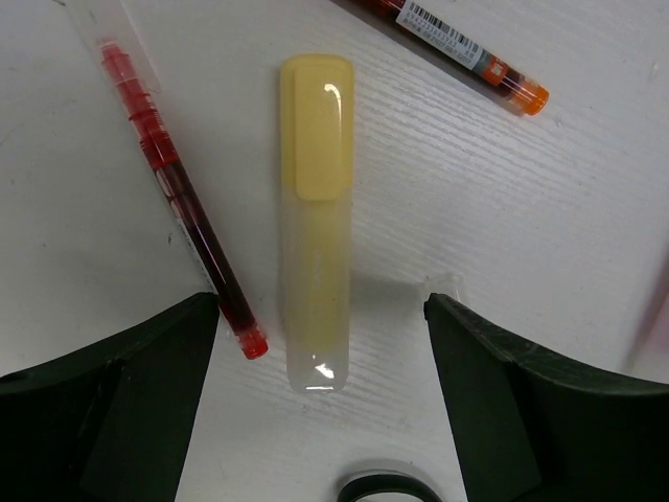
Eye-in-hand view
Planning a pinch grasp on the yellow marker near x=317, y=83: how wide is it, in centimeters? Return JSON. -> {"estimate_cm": 2.3}
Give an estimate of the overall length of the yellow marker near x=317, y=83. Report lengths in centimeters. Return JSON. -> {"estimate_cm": 12.0}
